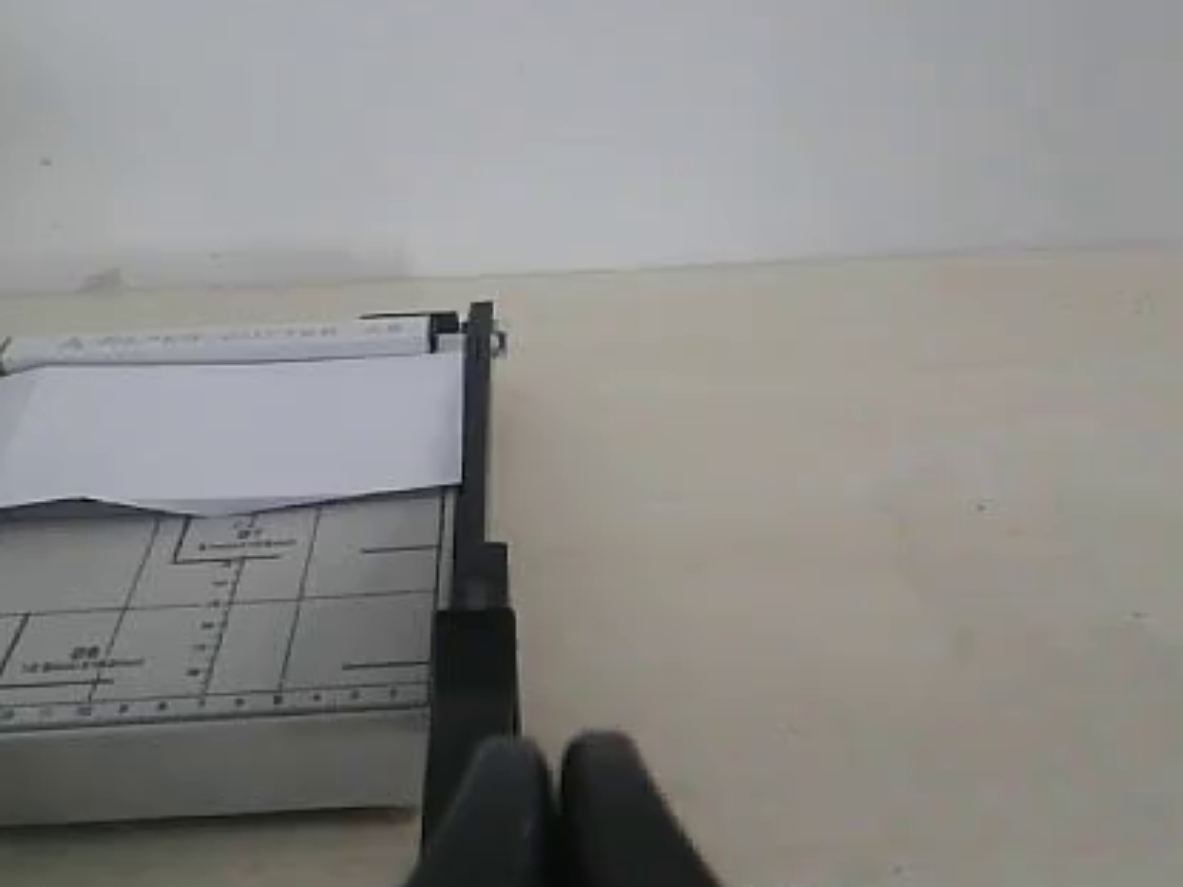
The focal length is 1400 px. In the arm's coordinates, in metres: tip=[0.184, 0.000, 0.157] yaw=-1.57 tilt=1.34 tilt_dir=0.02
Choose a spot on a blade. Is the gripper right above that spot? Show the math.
Blade: at (477, 523)
Spot straight below the gripper: below the image
Gap right in the image ≈ -0.033 m
Gap up in the image ≈ 0.276 m
Image right, in the arm's axes = (cos(yaw), sin(yaw)) = (cos(-1.57), sin(-1.57)) = (0.001, -1.000)
Image up, in the arm's axes = (-sin(yaw), cos(yaw)) = (1.000, 0.001)
Move = gap right × image right + gap up × image up = -0.033 × (0.001, -1.000) + 0.276 × (1.000, 0.001) = (0.276, 0.033) m
New position = tip + move = (0.184, 0.000) + (0.276, 0.033) = (0.460, 0.033) m
Length of the move = √(0.276² + 0.033²) = 0.278 m
Lined up (within 0.02 m)? 0.278 ≥ 0.02, so no
